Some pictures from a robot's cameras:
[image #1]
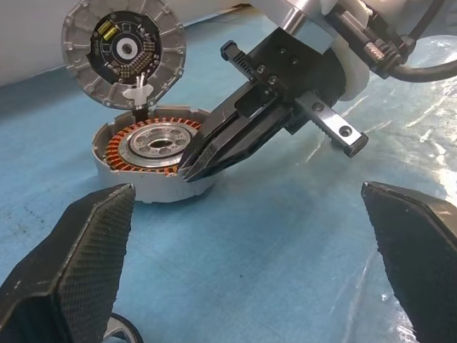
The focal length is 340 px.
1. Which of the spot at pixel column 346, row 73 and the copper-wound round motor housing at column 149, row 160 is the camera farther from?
the copper-wound round motor housing at column 149, row 160
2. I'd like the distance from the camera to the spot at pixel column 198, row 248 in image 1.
approx. 19.5 cm
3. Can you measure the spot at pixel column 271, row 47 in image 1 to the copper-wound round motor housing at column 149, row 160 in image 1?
approx. 10.1 cm
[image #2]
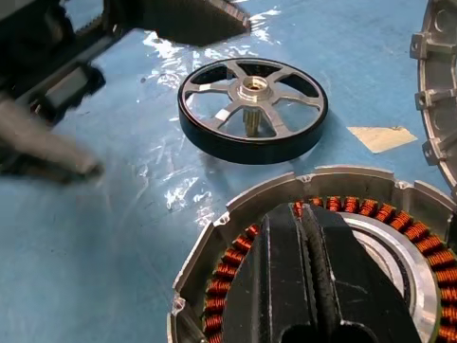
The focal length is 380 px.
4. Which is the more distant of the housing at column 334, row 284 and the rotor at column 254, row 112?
the rotor
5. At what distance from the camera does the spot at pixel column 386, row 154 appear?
approx. 19.0 cm
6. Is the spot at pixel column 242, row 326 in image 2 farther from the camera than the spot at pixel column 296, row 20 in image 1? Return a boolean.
false
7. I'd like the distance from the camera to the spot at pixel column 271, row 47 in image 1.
approx. 18.4 cm
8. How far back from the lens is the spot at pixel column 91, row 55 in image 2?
approx. 16.7 cm
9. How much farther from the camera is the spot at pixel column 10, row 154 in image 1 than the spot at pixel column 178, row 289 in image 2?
19.0 cm
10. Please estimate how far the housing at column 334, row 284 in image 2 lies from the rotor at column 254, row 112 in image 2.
approx. 15.3 cm
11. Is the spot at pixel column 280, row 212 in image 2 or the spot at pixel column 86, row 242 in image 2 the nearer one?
the spot at pixel column 280, row 212 in image 2
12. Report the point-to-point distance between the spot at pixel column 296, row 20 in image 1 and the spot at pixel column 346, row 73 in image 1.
approx. 5.9 cm
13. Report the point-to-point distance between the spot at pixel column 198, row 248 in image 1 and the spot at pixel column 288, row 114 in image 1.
approx. 9.2 cm
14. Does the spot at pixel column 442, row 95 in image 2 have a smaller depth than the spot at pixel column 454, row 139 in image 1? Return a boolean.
true
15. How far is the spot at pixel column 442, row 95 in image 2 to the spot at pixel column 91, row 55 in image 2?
approx. 13.9 cm
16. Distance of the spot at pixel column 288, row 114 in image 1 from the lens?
approx. 18.9 cm
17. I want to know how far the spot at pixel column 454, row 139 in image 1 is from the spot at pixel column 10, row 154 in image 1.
approx. 38.6 cm
